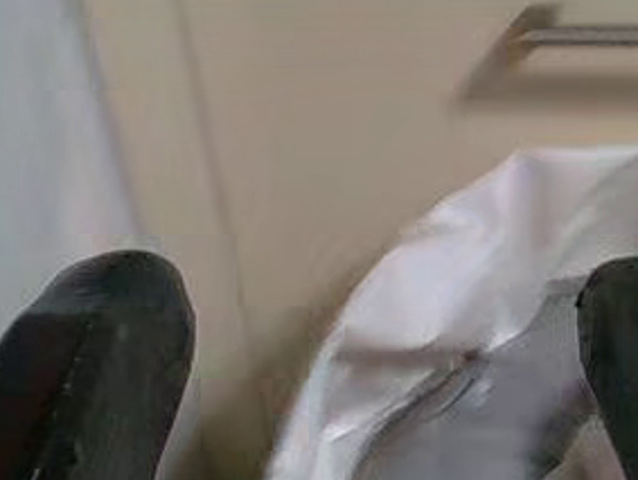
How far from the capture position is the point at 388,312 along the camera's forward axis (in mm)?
390

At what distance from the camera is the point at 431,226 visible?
426 millimetres

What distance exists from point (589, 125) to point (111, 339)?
411 millimetres

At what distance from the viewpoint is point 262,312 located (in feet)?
2.02

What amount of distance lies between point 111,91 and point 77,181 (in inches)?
2.32

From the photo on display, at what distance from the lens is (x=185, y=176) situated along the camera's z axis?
558mm

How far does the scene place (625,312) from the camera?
9.6 centimetres

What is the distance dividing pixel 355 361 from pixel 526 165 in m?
0.14

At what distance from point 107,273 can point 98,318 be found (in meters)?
0.01

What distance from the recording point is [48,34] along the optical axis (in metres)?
0.47

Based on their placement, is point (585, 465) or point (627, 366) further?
point (585, 465)

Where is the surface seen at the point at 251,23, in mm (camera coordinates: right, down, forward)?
(-35, -114, 475)

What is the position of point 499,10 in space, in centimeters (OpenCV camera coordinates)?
(8.6, -10.9, 42.9)

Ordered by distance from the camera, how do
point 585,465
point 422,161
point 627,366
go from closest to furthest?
point 627,366, point 585,465, point 422,161

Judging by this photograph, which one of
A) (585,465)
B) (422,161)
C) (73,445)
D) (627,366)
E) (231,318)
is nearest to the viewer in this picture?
(73,445)

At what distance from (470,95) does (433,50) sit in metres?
0.03

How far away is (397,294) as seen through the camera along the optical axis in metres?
0.40

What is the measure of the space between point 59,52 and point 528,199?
25.8 centimetres

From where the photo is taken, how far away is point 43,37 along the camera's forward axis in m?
0.47

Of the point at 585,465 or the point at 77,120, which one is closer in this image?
the point at 585,465

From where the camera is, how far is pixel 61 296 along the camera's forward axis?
0.09 m

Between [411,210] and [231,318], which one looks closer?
[411,210]

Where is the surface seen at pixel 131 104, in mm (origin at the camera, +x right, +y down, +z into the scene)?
(-110, -79, 533)
